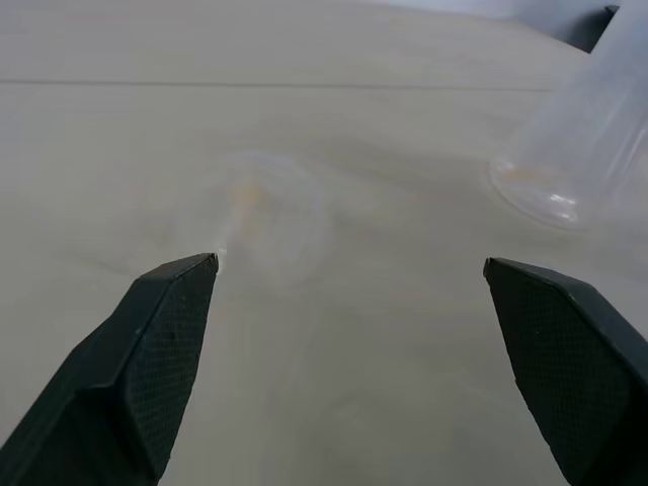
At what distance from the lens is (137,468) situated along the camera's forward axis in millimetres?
63

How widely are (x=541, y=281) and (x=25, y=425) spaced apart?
8.9cm

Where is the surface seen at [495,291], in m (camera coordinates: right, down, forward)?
(0.042, 0.012, 0.097)

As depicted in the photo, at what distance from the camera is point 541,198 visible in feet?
0.88

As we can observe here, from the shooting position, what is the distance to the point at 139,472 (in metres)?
0.06

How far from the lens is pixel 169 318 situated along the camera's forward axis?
0.228ft

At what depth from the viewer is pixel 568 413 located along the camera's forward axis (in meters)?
0.07

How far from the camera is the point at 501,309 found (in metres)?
0.09

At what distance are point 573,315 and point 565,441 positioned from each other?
0.075 ft

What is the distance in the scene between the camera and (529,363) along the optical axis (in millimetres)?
81

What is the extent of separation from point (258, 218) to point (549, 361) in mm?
148

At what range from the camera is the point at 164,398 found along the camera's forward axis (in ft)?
0.22

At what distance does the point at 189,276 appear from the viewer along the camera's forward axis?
8.0 cm

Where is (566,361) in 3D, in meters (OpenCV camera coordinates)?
(0.042, 0.021, 0.069)

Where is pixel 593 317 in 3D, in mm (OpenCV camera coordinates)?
(45, 12, 65)
